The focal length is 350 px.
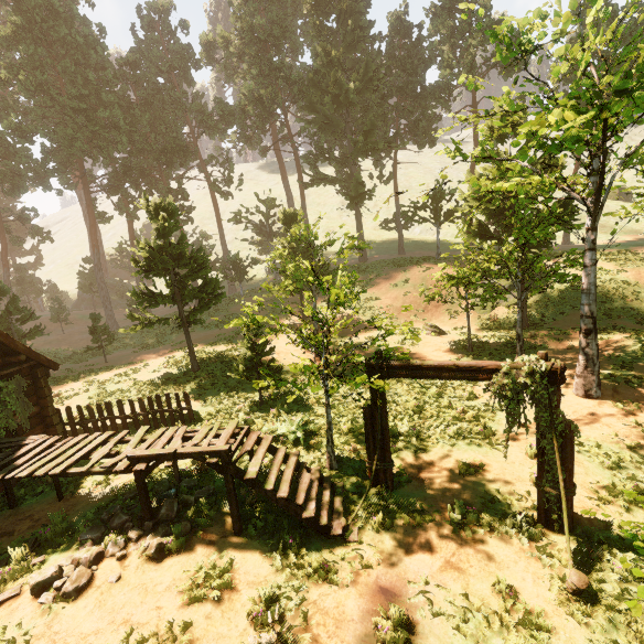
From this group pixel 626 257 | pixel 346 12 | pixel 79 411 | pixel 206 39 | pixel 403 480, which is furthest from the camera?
pixel 206 39

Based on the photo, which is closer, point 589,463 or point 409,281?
point 589,463

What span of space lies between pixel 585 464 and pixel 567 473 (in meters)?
3.15

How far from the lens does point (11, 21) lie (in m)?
26.0

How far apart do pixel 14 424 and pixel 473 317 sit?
2729cm

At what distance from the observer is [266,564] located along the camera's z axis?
6992 millimetres

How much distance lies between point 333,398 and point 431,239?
38.2 m

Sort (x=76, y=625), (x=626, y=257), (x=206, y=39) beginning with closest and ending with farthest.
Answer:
(x=76, y=625) < (x=626, y=257) < (x=206, y=39)

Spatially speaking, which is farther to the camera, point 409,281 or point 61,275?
point 61,275

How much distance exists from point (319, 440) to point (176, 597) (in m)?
5.37

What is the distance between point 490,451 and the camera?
9.99 metres

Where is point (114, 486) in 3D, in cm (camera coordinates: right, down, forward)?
(-593, 470, 994)

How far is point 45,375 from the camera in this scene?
13.3 metres

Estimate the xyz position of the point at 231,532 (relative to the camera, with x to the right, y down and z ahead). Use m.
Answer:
(-2.02, 4.66, 7.73)

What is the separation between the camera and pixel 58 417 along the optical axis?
1355 cm

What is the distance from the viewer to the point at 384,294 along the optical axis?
30494 millimetres

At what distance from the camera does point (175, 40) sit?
3765cm

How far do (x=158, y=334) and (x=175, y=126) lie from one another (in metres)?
19.9

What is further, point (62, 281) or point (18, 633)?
point (62, 281)

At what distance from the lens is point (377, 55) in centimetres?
3576

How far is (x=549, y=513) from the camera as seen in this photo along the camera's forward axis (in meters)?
7.33

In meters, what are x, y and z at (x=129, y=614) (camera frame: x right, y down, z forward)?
(-3.38, 5.14, 6.08)

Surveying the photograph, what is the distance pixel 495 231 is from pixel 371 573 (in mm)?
31711
